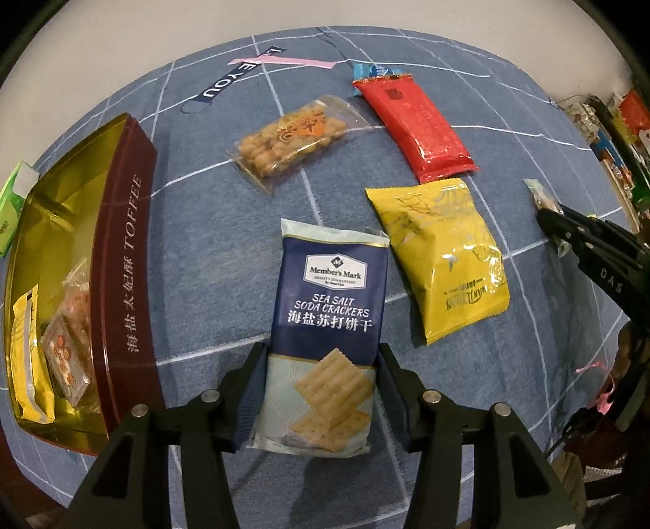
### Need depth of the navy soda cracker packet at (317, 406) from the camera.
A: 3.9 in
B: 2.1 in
A

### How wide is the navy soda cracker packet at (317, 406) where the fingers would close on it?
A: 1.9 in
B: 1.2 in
A

